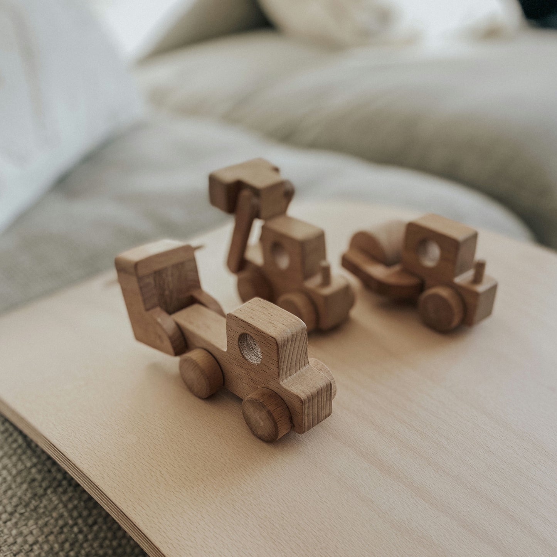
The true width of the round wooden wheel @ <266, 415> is 23 mm.
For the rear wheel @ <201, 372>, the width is 22 mm.
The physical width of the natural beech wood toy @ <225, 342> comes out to 51 mm.
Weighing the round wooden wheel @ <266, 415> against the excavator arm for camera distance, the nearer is the round wooden wheel.
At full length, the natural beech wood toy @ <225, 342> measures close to 119 mm.
